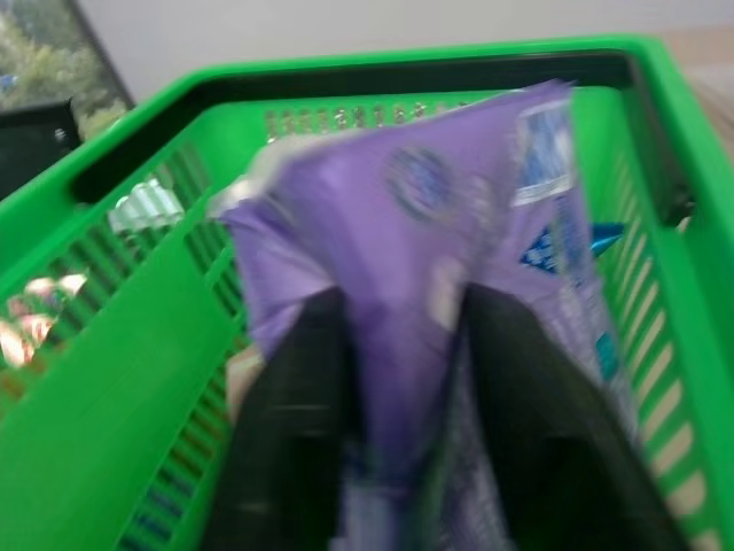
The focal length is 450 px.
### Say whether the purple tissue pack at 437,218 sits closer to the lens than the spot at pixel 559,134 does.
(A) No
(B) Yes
B

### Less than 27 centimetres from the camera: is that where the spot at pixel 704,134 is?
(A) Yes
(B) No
A

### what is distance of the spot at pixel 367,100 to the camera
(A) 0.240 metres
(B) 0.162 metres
A

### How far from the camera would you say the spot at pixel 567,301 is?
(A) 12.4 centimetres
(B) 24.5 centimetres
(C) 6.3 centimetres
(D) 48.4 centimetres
A

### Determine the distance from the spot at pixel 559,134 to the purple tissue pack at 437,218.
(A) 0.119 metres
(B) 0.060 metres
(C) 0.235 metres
B

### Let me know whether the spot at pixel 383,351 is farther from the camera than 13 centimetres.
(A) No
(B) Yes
A

